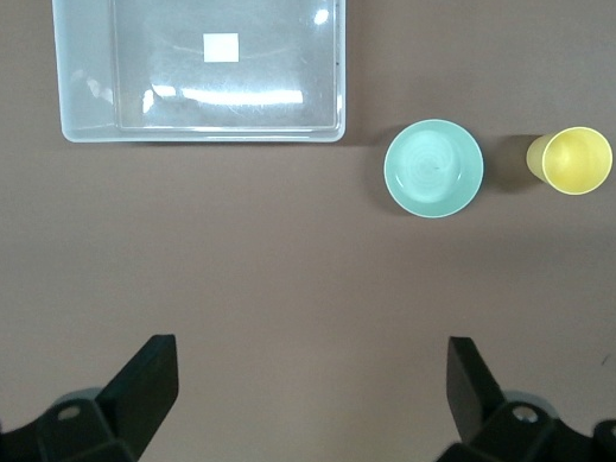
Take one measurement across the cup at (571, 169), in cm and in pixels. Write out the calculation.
Real size ≈ 7.7 cm
Edge pixels: (561, 131), (579, 194)
Apparent size = sqrt((579 - 561)^2 + (194 - 131)^2) = 66 px
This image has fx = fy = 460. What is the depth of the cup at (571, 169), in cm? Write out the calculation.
Depth = focal length * real size / apparent size = 460 * 7.7 / 66 = 53.7 cm
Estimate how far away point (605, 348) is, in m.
0.62
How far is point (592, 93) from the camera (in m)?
0.58
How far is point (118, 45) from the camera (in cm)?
59.3
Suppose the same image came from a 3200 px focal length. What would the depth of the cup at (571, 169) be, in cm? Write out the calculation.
Depth = focal length * real size / apparent size = 3200 * 7.7 / 66 = 373.3 cm
